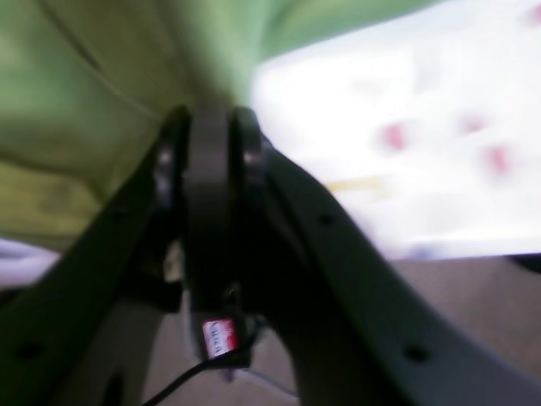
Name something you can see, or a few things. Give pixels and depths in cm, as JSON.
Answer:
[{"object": "green fabric", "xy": [151, 3], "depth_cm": 10.9}]

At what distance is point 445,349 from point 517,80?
0.282 ft

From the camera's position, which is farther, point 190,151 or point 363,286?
point 190,151

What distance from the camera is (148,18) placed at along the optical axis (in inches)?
4.34

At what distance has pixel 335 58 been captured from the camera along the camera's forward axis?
0.120 m

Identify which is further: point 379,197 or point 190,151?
point 379,197

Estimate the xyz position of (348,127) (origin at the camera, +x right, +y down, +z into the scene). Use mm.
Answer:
(20, -20, 123)

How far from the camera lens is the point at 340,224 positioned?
8.3 centimetres

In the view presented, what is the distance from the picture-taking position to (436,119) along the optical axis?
0.123 m

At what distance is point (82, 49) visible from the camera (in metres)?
0.113

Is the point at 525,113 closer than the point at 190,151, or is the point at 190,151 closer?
the point at 190,151

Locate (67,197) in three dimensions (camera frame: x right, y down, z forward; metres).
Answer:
(-0.054, -0.001, 0.120)

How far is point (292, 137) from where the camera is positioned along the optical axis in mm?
125

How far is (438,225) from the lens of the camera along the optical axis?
0.128 meters

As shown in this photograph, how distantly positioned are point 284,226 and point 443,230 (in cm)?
6.1

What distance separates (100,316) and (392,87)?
92 millimetres

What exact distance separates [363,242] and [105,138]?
0.073 metres

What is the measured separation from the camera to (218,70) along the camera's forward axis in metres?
0.111
